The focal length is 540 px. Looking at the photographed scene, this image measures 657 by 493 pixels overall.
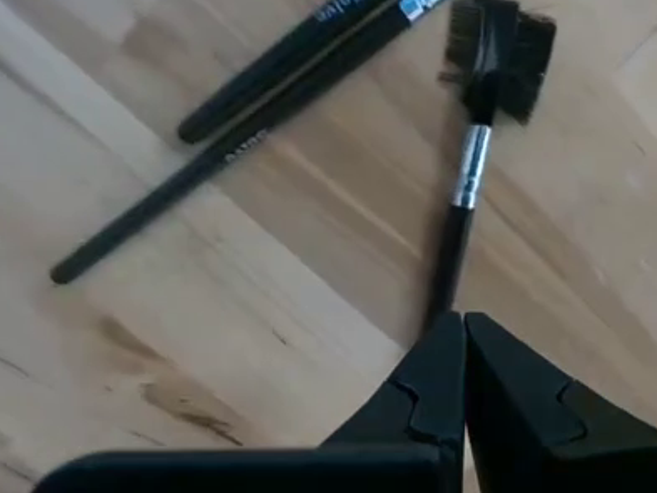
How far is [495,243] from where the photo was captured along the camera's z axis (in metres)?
0.139

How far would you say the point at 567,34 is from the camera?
0.409ft

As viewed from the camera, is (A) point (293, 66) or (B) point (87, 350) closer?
(A) point (293, 66)

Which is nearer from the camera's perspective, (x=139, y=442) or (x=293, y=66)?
(x=293, y=66)

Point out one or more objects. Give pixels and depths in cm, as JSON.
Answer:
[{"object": "fan-tipped brush", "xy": [478, 124], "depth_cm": 13.1}]

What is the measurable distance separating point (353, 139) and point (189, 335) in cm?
6.6

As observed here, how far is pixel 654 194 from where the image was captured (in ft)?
0.440

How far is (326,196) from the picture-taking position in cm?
13.7

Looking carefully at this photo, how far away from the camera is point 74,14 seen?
128 mm

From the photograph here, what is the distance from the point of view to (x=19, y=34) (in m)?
0.130

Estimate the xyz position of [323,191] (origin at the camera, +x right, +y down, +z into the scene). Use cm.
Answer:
(-0.1, -1.4, 13.7)

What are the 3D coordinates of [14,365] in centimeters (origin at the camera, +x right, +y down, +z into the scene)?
(-7.8, 3.0, 15.1)

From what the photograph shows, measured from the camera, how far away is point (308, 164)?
13.5cm

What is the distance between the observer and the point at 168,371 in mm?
151

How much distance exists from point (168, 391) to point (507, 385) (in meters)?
0.106

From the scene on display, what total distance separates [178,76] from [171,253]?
0.043 meters

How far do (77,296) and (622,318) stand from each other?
0.476ft
